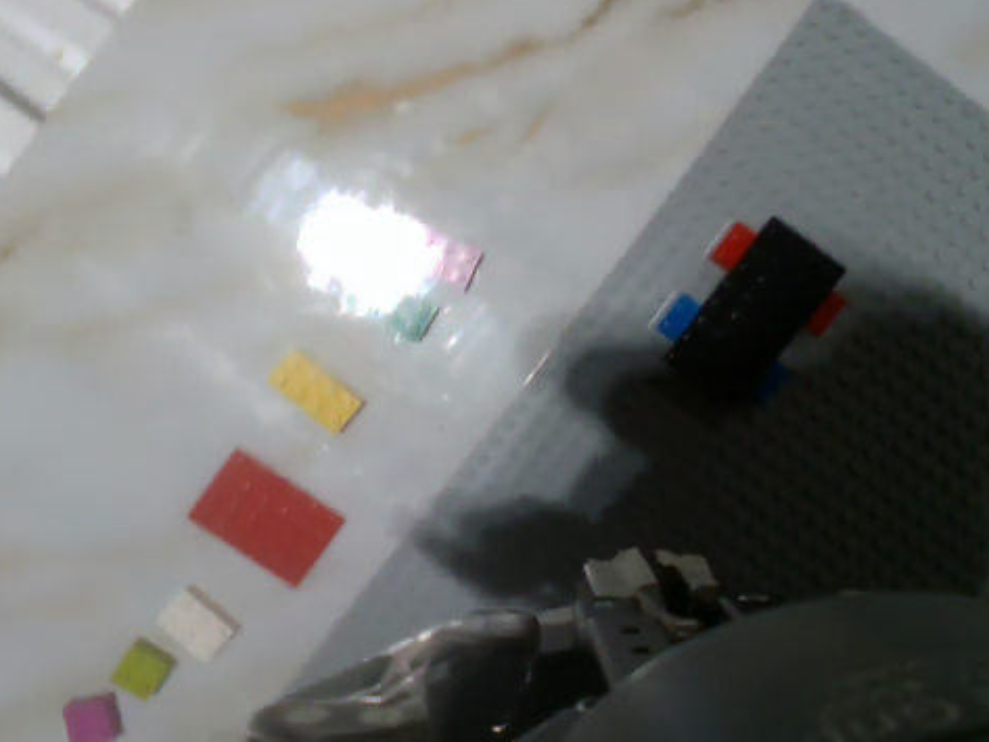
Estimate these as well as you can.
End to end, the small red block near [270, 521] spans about 4.7 cm.
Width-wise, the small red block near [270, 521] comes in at 3.0 cm.
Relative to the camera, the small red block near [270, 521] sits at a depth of 34.4 cm.
